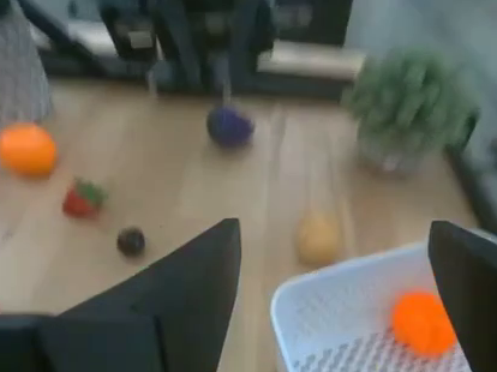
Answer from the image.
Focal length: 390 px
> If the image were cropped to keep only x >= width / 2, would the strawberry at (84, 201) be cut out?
Yes
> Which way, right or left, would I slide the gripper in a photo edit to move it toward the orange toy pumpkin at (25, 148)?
Left
